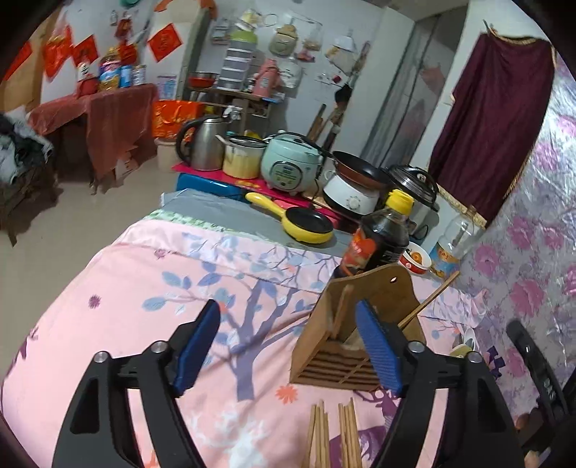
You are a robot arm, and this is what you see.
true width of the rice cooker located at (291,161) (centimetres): 21.4
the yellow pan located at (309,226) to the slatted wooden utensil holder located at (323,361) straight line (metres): 0.414
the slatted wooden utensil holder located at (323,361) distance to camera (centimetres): 24.0
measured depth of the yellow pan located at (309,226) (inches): 23.9
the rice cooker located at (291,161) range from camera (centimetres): 74.0
